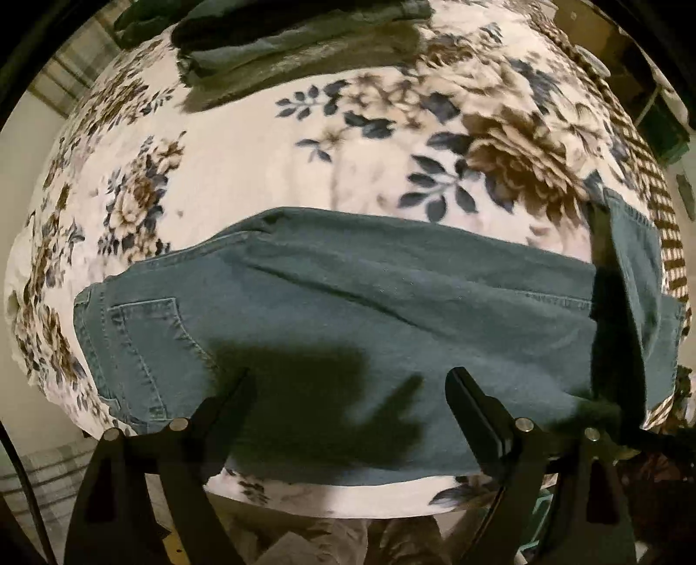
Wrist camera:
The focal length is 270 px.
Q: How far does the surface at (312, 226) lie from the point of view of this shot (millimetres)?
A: Approximately 200 mm.
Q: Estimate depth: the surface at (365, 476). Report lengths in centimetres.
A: 17.0 cm or so.
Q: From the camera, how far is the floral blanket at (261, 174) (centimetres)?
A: Close to 22.7 cm.
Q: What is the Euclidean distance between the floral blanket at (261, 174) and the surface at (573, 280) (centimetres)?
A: roughly 30.5 cm
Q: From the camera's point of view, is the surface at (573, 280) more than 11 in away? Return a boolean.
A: false
